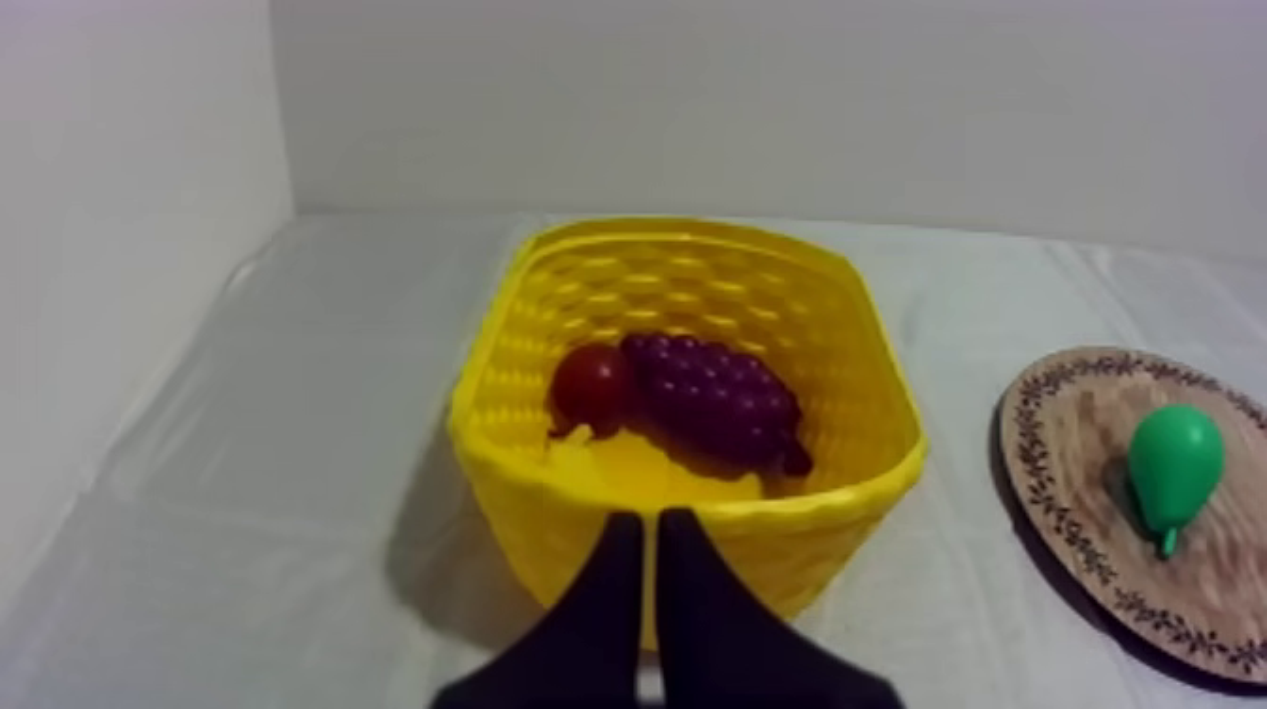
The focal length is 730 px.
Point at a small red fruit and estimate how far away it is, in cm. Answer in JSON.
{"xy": [591, 383], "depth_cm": 40.8}
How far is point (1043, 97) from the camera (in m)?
0.63
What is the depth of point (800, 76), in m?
0.64
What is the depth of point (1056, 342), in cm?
54.1
